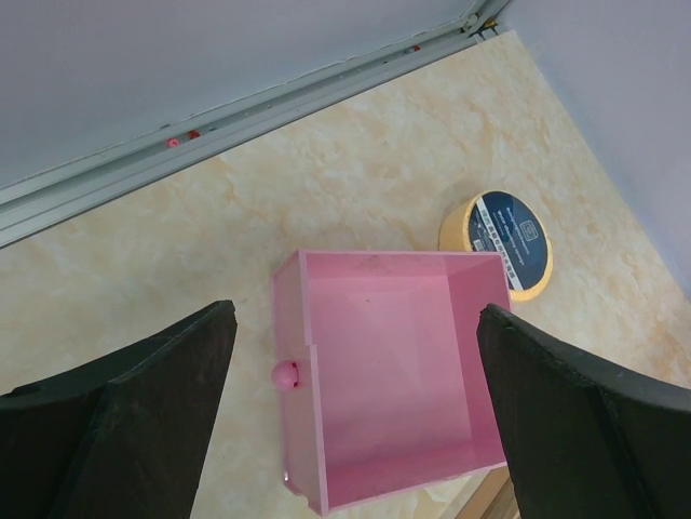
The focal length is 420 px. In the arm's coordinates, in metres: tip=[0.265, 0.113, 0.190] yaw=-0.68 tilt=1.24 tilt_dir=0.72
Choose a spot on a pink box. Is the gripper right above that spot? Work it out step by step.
Pink box: pixel (378, 375)
Going straight down, the gripper lands at: (244, 358)
Gap right in the image ≈ 0.105 m
Gap up in the image ≈ -0.009 m
Image right, in the arm's axes = (cos(yaw), sin(yaw)) = (cos(-0.68), sin(-0.68)) = (0.778, -0.629)
Image up, in the arm's axes = (-sin(yaw), cos(yaw)) = (0.629, 0.778)
Move = gap right × image right + gap up × image up = 0.105 × (0.778, -0.629) + (-0.009) × (0.629, 0.778) = (0.076, -0.073) m
New position = tip + move = (0.265, 0.113) + (0.076, -0.073) = (0.341, 0.040) m
Length of the move = √(0.076² + (-0.073)²) = 0.105 m
Lined up (within 0.02 m)? 0.105 ≥ 0.02, so no
